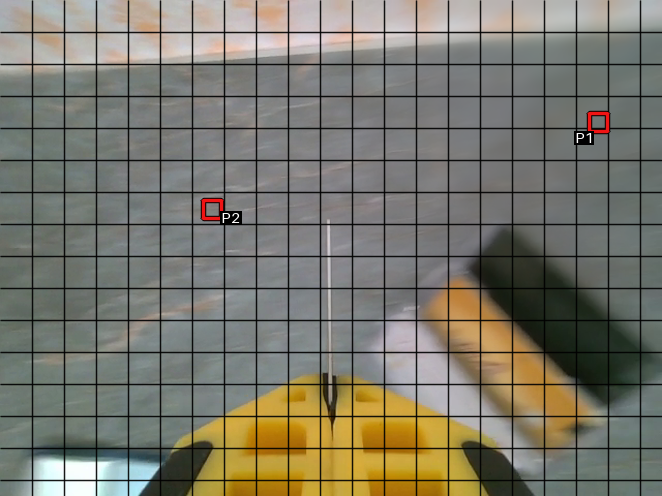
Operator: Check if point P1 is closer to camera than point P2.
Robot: Yes
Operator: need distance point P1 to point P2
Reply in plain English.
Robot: The estimated distance from point P2 to point P1 is 304 mm.
